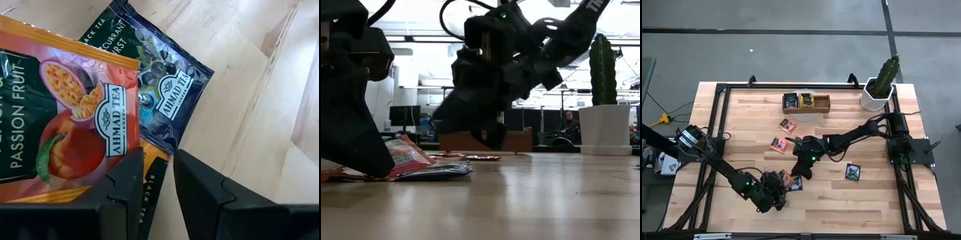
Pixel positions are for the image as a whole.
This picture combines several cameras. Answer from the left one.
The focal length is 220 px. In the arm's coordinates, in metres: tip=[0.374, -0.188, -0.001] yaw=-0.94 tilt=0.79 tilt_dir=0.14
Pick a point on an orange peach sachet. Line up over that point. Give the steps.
Orange peach sachet: at (40, 120)
Spot straight below the gripper: (161, 160)
Offset right in the image ~ -0.057 m
Offset up in the image ~ 0.008 m
Image right, in the arm's axes = (cos(yaw), sin(yaw)) = (cos(-0.94), sin(-0.94)) = (0.590, -0.808)
Image up, in the arm's axes = (-sin(yaw), cos(yaw)) = (0.808, 0.590)
Move = offset right * image right + offset up * image up = -0.057 * (0.590, -0.808) + 0.008 * (0.808, 0.590) = (-0.027, 0.051) m
Goal = tip + move = (0.374, -0.188) + (-0.027, 0.051) = (0.347, -0.137) m
Distance to move = sqrt((-0.027)**2 + 0.051**2) = 0.058 m
Already lined up (within 0.02 m)? 0.058 >= 0.02, so no
